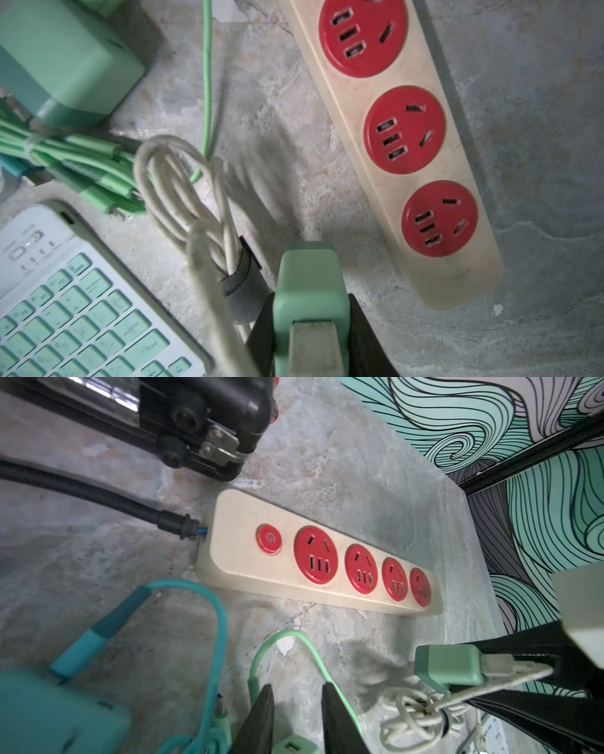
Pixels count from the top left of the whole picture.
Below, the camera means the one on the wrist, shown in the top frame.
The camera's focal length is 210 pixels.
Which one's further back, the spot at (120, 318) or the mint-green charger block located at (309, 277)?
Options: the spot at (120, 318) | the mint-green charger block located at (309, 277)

the spot at (120, 318)

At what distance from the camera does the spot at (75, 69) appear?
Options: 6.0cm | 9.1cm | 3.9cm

9.1cm

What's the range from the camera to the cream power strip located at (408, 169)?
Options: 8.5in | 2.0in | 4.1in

4.1in

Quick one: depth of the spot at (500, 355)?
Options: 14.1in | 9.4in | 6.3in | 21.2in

6.3in

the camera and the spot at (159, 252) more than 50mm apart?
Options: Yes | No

Yes

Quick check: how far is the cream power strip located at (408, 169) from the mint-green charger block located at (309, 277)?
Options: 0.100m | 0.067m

0.067m

